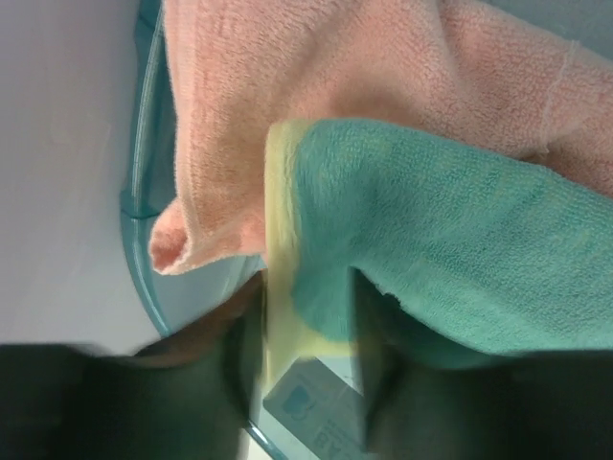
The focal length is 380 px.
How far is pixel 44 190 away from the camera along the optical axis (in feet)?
0.561

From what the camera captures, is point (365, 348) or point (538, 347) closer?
point (365, 348)

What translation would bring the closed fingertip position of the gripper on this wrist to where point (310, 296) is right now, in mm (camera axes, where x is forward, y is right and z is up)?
(5, 1, -8)

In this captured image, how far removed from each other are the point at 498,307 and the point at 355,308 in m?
0.058

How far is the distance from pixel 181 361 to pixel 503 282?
11.8 centimetres

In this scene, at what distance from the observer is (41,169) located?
164mm

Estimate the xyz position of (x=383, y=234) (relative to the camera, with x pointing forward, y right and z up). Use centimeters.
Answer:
(14.6, 2.8, -0.1)

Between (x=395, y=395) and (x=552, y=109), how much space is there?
0.346 ft

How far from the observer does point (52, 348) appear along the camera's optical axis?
36 mm

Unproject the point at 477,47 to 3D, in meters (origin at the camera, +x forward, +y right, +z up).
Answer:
(0.123, 0.055, 0.061)

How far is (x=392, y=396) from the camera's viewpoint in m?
0.069

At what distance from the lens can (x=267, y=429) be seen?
212 millimetres

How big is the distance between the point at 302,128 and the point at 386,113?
33mm

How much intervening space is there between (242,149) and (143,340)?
0.245 meters

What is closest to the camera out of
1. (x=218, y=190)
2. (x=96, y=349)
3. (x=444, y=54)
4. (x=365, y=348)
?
(x=365, y=348)

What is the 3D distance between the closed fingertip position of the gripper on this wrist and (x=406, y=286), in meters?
0.042

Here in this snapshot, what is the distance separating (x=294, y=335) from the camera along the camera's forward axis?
6.19 inches

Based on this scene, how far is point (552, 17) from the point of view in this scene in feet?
0.372

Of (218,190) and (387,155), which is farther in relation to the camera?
(218,190)

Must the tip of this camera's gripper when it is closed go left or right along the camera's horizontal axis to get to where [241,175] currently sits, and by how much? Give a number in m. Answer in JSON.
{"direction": "left", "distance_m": 0.029}

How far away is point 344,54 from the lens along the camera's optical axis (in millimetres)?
129

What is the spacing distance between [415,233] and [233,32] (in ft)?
0.308

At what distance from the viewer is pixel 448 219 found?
0.134 m

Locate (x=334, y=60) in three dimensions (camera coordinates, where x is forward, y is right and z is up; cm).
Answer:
(13.1, 0.8, 6.0)

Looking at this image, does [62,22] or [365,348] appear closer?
[365,348]

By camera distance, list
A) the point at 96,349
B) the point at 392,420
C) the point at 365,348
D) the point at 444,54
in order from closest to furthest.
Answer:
the point at 392,420
the point at 365,348
the point at 444,54
the point at 96,349

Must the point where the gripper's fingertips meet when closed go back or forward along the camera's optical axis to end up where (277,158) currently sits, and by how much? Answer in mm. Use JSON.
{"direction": "back", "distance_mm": 22}
